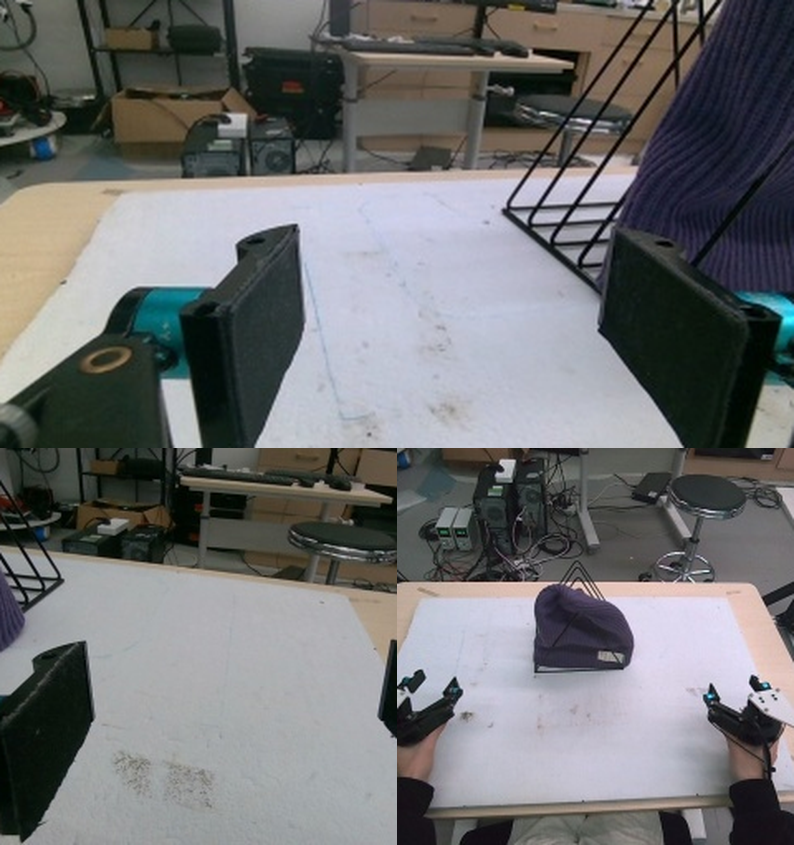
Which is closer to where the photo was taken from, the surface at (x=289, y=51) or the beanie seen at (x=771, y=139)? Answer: In this photo, of the surface at (x=289, y=51) and the beanie seen at (x=771, y=139), the one closer to the camera is the beanie seen at (x=771, y=139).
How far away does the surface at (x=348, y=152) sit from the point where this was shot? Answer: The depth at the surface at (x=348, y=152) is 1.89 meters.
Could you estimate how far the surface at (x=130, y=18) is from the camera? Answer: From the lens, the surface at (x=130, y=18) is about 2.76 meters away.
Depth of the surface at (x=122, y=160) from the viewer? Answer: Measured from the camera, the surface at (x=122, y=160) is 2.32 meters away.
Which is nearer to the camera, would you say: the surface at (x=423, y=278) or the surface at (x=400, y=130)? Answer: Measured from the camera, the closer of the surface at (x=423, y=278) and the surface at (x=400, y=130) is the surface at (x=423, y=278).
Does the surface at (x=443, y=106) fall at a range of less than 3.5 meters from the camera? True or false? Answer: true
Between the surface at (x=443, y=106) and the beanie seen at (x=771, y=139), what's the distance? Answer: The 3D distance between the surface at (x=443, y=106) and the beanie seen at (x=771, y=139) comes to 1.86 meters.
